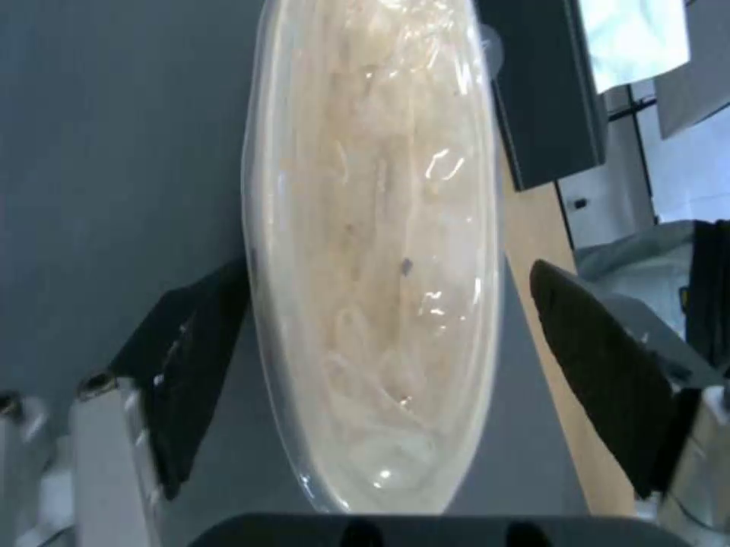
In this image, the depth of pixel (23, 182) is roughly 10.5 cm.
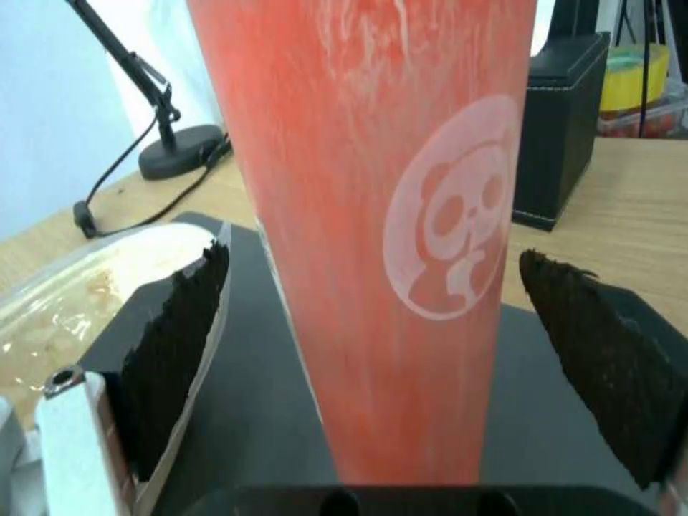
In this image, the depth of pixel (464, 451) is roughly 11.0 cm.
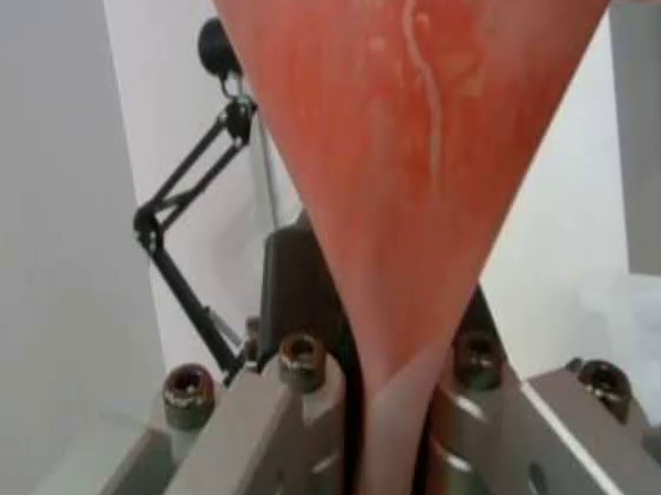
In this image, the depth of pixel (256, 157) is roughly 90.8 cm.
